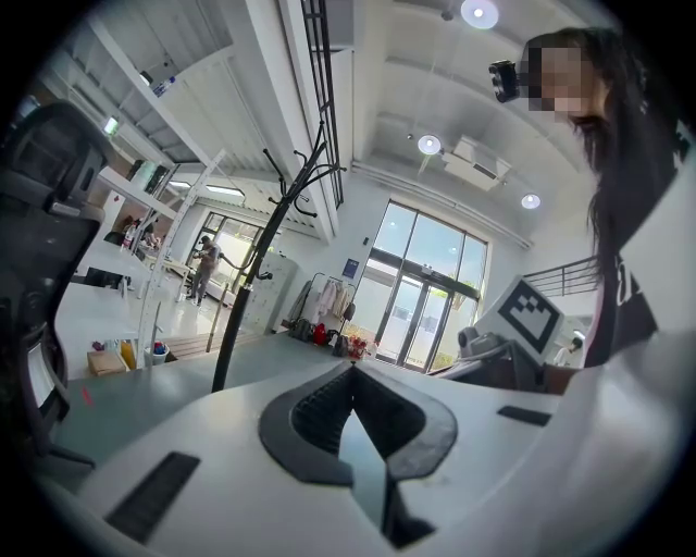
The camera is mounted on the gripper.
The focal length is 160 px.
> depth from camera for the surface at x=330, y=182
~256 cm
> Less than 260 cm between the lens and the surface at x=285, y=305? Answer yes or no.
No
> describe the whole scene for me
it's a fisheye view of a bright, high-ceilinged indoor workspace with white walls, round ceiling lights and big glass doors at the back. a black and white gripper is in the foreground, with a black stand with hooks and an office chair off to the left. someone with long dark hair and a device on their head is at the right, and another person is standing further back.
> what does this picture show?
a wide fisheye view from a gripper in a bright workspace, with a person wearing a head-mounted device on the right and glass doors in the background.
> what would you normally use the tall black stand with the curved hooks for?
hanging up coats and bags
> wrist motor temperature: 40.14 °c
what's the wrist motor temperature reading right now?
the wrist motor is at 40.14 °c.
